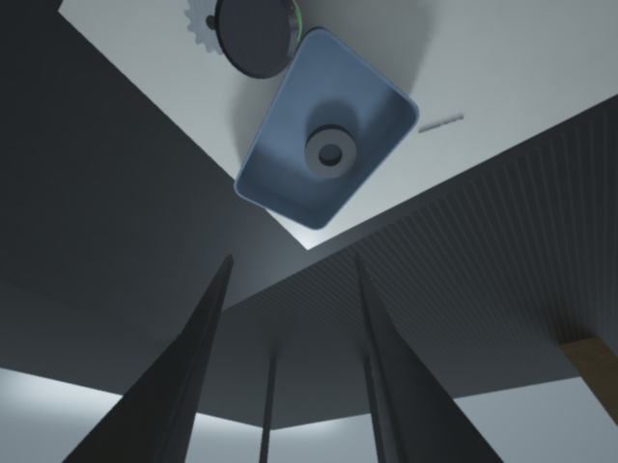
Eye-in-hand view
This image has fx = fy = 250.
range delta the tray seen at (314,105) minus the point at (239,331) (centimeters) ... -185.1
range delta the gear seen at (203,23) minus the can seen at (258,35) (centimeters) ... 8.1
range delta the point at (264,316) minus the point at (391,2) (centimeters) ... 174.6
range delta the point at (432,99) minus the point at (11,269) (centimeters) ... -22.2
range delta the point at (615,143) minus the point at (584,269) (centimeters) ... -55.2
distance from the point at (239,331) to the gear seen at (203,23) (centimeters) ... 225.5
